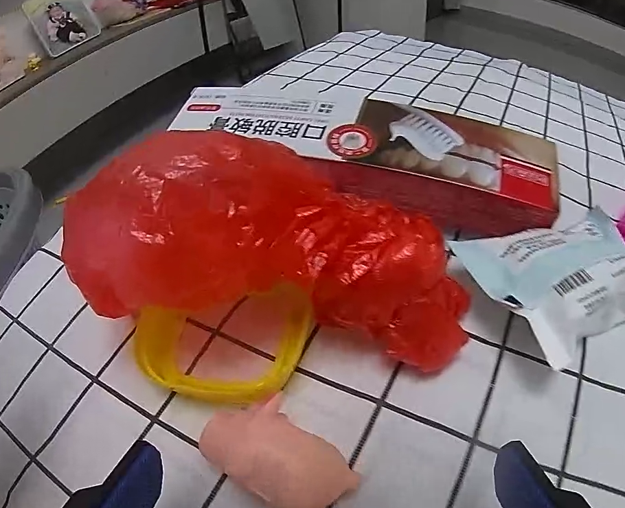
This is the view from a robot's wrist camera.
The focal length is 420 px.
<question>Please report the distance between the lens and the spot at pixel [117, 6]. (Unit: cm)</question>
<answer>Looks like 112.3 centimeters.</answer>
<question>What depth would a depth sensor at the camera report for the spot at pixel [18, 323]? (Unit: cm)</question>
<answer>About 19.3 centimeters from the camera.</answer>
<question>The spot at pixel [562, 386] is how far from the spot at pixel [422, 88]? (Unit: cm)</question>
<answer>Best guess: 30.7 centimeters.</answer>
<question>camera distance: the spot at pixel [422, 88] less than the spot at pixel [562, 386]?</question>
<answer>no</answer>
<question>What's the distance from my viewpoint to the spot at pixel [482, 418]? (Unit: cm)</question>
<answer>Approximately 14.4 centimeters.</answer>
